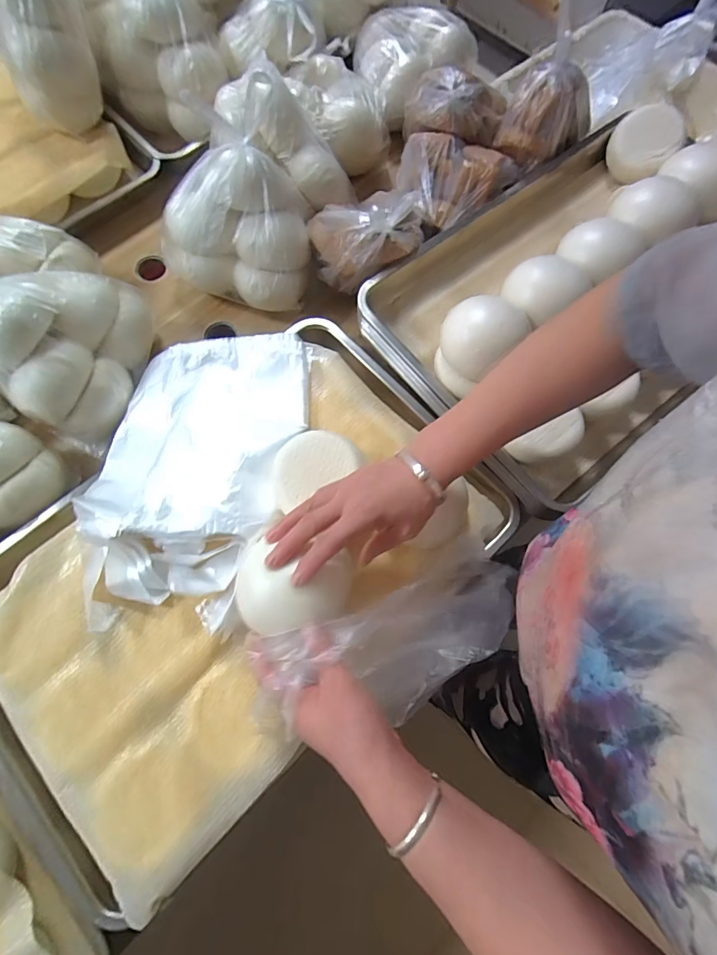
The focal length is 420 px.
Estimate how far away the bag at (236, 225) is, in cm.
57.4
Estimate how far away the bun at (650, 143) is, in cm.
63.2
